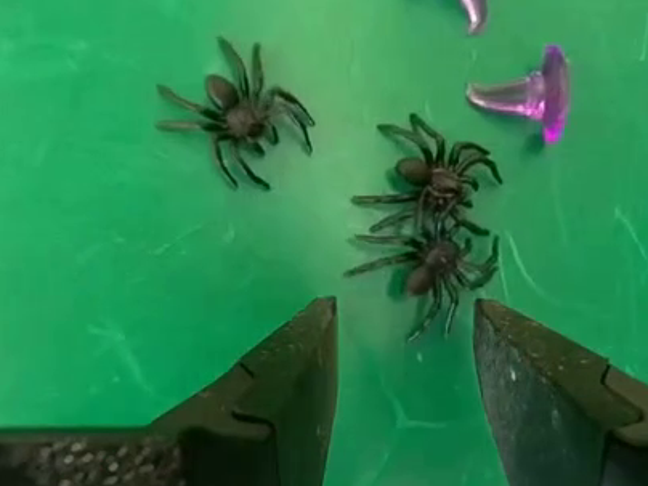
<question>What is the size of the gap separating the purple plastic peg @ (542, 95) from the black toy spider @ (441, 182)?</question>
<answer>Around 1 centimeter.</answer>
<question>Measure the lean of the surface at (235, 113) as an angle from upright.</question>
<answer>Around 87 degrees.</answer>
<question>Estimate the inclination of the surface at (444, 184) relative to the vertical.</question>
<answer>Around 88 degrees.</answer>
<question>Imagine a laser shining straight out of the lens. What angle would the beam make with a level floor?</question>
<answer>Around 81 degrees.</answer>
